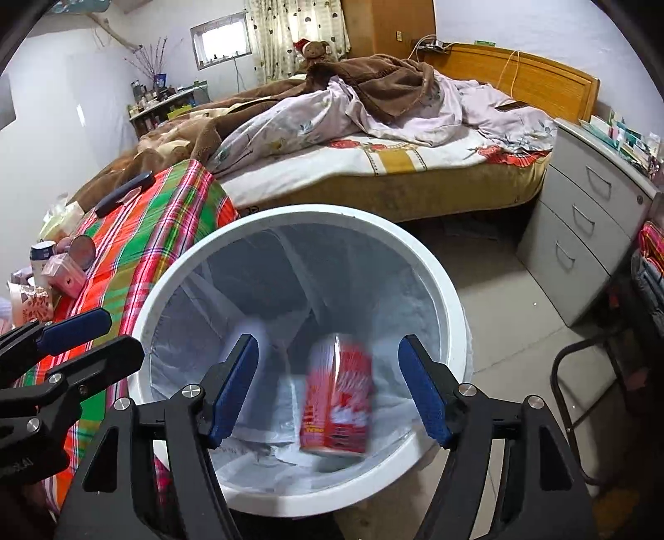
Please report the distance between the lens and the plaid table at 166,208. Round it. Looks like 0.31 meters.
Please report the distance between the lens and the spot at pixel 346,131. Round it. Looks like 0.69 meters.
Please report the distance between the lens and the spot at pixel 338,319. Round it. Looks like 0.29 meters.
